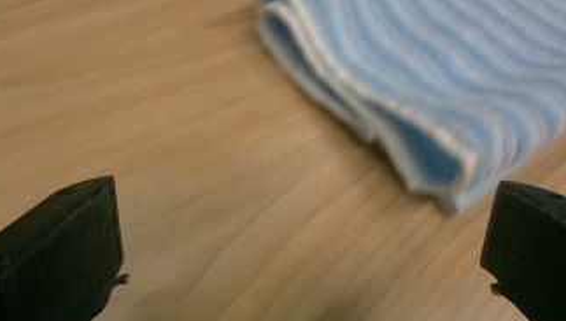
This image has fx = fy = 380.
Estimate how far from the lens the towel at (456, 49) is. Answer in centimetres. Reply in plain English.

The distance from the camera to the towel at (456, 49) comes out to 20.3 centimeters.

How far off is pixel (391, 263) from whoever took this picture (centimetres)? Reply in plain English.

Pixel (391, 263) has a depth from the camera of 13.3 centimeters.

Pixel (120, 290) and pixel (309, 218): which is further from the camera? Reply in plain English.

As for pixel (120, 290) and pixel (309, 218), the farther away is pixel (309, 218).

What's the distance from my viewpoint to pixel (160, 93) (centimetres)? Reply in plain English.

Pixel (160, 93) lies at roughly 15.9 centimeters from the camera.

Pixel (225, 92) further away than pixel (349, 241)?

Yes

